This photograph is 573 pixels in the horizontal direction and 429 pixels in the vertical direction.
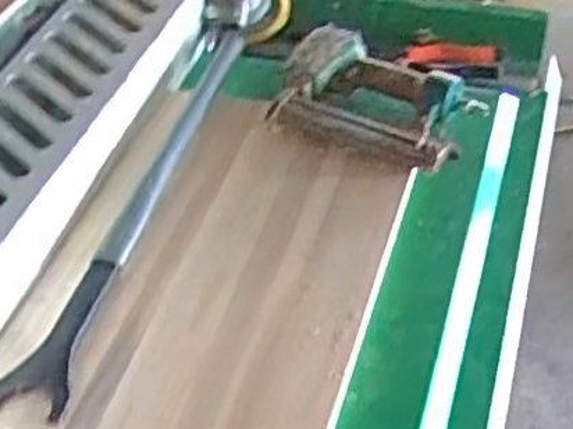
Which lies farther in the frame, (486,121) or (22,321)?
(486,121)

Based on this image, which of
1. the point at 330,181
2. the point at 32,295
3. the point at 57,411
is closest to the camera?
the point at 57,411

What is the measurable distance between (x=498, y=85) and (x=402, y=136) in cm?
17.6

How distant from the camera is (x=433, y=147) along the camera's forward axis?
0.915 meters

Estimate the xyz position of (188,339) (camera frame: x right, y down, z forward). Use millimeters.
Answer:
(-85, 109, 765)

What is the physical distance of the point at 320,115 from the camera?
96.9 cm

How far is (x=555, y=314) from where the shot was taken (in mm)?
1675

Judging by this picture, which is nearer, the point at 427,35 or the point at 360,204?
the point at 360,204

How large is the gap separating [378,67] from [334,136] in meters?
0.114

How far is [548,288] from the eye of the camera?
1.720m

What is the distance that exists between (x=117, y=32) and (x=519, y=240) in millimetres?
504

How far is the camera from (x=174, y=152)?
35.43 inches

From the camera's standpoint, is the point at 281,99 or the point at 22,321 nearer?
the point at 22,321

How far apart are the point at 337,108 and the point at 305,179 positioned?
11.4 centimetres

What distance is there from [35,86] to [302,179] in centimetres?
29.4

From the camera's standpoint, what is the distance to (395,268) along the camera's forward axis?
80.4cm

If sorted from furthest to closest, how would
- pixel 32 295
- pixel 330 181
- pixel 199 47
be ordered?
pixel 199 47 > pixel 330 181 > pixel 32 295

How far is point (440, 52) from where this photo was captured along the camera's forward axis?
1079 mm

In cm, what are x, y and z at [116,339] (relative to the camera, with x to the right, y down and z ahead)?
(-14.5, 10.8, 76.0)

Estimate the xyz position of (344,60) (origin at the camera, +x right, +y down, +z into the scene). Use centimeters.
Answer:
(6.7, -17.8, 99.7)

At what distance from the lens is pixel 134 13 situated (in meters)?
1.034

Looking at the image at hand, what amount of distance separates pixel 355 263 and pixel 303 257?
2.03 inches

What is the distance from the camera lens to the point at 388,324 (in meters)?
0.785
